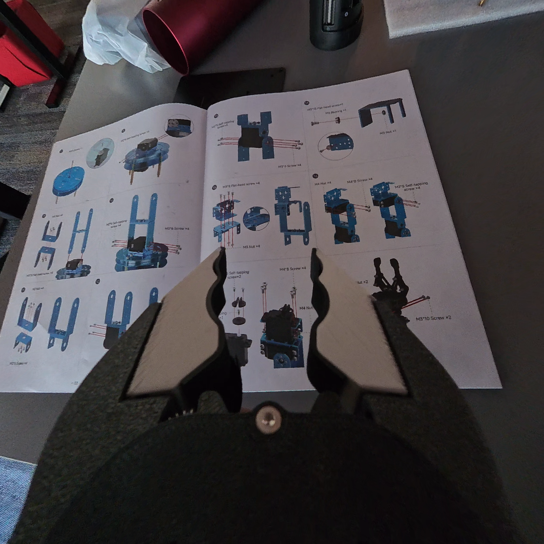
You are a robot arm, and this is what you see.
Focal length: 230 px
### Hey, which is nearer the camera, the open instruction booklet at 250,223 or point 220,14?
The open instruction booklet at 250,223

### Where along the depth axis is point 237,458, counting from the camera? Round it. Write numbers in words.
Five centimetres

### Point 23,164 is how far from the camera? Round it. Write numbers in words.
One hundred forty-eight centimetres

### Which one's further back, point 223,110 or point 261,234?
Point 223,110

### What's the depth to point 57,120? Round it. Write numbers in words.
One hundred fifty-four centimetres

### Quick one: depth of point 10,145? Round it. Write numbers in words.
One hundred fifty-six centimetres

